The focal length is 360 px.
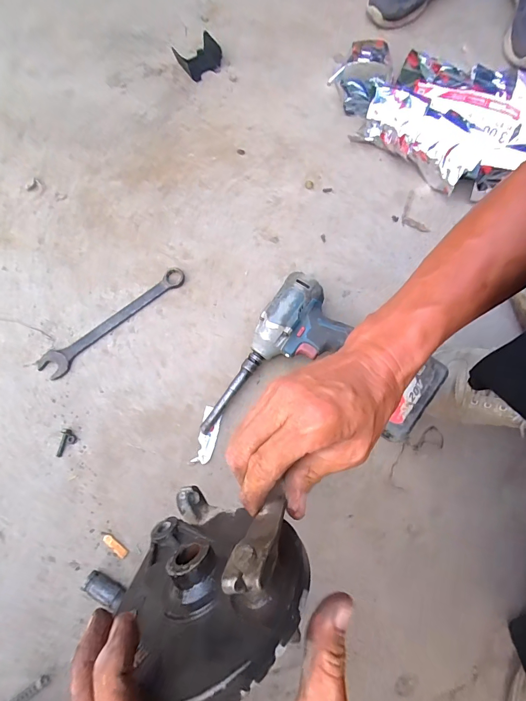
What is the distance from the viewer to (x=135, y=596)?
0.773ft

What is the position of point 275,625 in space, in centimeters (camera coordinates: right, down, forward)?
(0.6, 13.9, 18.2)

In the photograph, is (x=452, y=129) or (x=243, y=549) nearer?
(x=243, y=549)

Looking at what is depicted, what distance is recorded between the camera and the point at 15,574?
0.454 metres

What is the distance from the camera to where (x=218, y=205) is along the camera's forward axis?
0.611 meters

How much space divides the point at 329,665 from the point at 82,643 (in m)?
0.132

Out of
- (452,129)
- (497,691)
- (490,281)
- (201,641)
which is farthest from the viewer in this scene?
(452,129)

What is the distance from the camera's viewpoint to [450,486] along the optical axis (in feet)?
1.582

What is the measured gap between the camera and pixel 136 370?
0.525m

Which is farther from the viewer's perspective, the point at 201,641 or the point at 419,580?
the point at 419,580

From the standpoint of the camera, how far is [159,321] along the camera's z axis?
0.547 meters

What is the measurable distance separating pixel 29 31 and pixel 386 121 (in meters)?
0.680

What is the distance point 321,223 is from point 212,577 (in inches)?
21.15

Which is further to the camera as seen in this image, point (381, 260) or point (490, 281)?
point (381, 260)

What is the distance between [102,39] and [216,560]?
897mm

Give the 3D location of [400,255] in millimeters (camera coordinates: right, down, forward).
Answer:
(220, -152, 577)

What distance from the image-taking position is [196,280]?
1.860 ft

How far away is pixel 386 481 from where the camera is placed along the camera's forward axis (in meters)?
0.487

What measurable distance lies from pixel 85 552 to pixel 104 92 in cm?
75.8

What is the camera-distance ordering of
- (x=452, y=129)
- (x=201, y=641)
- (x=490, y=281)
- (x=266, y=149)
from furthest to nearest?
(x=266, y=149) → (x=452, y=129) → (x=490, y=281) → (x=201, y=641)

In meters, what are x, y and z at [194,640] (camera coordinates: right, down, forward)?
(-0.036, 0.151, 0.188)

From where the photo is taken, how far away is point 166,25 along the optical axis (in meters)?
0.704

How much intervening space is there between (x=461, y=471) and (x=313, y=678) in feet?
1.274
